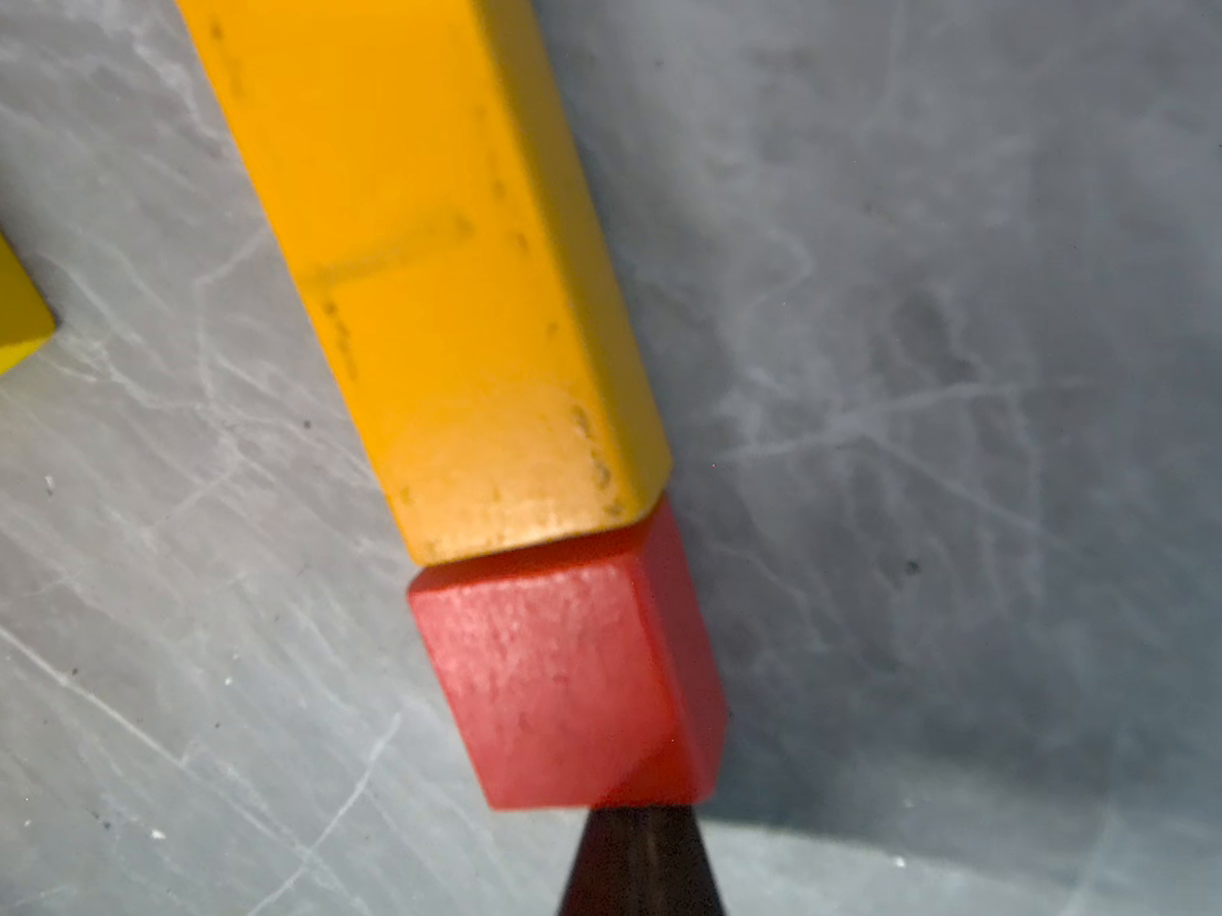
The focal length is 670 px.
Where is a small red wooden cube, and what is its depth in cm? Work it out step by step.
Pixel: (567, 640)
Opposite edges: (538, 546), (614, 805)
Size in pixels = √((614 − 538)² + (805 − 546)²) = 270 px
True size ≈ 3.1 cm
Depth = focal length × true size / size in pixels = 670 × 3.1 / 270 = 7.7 cm
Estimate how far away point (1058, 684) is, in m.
0.078
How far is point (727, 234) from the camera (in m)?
0.072
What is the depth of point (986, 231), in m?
0.066
